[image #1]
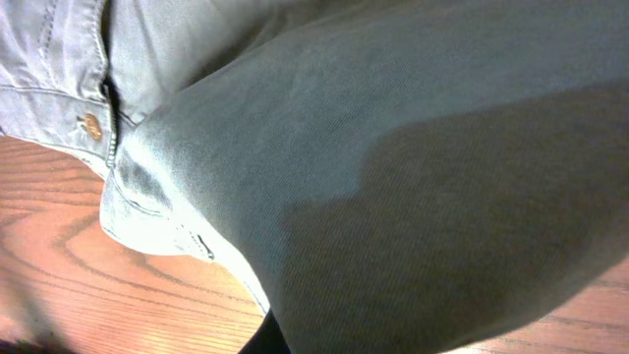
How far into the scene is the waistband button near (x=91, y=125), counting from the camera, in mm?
199 mm from the camera.
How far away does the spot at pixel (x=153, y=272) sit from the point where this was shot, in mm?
245 mm.
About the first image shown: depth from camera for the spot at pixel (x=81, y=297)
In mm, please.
The depth is 309 mm.
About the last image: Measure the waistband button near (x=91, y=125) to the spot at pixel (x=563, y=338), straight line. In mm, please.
approx 280 mm
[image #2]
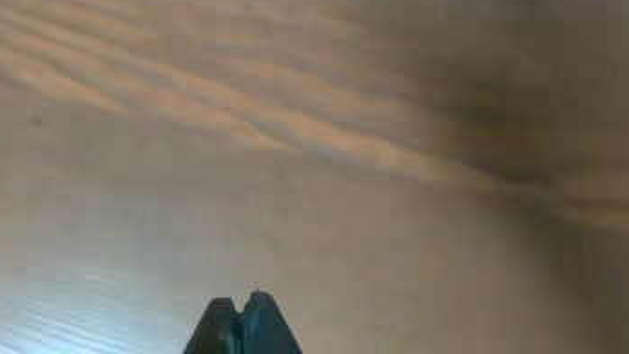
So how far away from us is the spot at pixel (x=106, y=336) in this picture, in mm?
Close to 323 mm.
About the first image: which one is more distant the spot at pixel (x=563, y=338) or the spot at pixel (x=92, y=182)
The spot at pixel (x=92, y=182) is the more distant one.
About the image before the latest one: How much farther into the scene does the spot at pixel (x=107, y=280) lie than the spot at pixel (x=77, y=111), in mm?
Something like 77 mm.
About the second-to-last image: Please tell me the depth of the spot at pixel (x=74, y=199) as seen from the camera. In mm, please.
245 mm from the camera.
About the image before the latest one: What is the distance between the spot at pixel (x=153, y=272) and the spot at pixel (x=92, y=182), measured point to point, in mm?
roughly 81 mm
